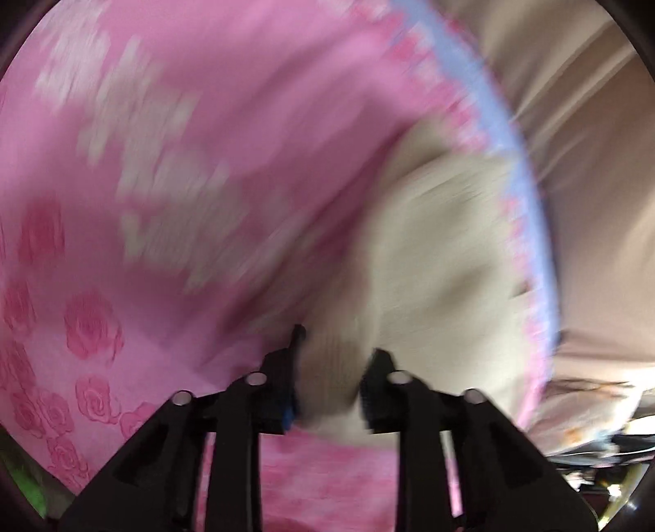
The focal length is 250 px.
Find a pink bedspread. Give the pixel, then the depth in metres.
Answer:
(184, 123), 0.088 metres

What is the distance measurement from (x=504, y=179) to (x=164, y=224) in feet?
1.15

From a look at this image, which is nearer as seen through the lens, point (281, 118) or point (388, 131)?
point (281, 118)

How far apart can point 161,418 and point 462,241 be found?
20.7 cm

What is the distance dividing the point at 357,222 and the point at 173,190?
0.301 ft

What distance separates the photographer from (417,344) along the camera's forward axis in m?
0.15

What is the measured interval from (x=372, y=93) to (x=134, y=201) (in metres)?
0.15

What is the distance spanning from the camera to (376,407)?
6.9 cm

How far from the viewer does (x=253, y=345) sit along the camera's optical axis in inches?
4.40

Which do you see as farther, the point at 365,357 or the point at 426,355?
the point at 426,355

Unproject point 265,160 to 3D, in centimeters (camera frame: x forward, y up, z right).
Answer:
(10.9, 5.0, -2.9)

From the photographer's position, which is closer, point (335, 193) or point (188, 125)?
point (188, 125)

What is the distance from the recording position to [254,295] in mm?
111

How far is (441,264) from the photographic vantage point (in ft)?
0.51

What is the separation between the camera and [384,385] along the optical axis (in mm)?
75

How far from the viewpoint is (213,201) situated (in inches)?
3.90

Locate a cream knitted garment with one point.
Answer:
[442, 262]

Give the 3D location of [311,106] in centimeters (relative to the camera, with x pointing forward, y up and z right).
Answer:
(11.5, 8.6, -0.8)

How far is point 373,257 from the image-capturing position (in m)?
0.12
